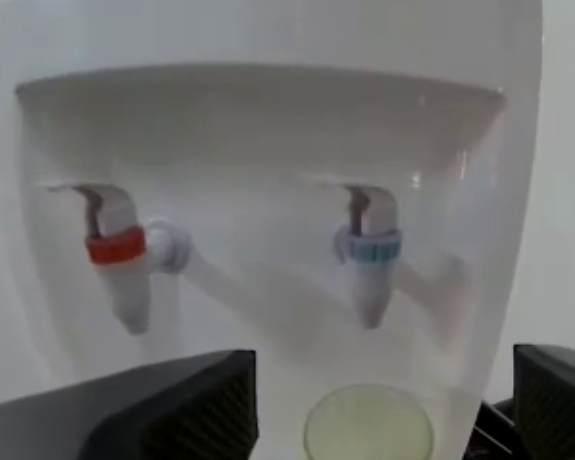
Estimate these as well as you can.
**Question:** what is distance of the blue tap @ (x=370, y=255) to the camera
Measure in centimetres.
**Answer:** 11.3 centimetres.

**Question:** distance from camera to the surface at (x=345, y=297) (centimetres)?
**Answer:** 18.3 centimetres.

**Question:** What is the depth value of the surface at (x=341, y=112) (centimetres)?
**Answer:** 14.3 centimetres.

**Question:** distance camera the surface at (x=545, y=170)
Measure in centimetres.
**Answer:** 37.8 centimetres.

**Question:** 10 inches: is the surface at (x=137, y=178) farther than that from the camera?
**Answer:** No.

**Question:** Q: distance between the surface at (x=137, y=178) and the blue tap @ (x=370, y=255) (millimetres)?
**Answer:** 134 millimetres.

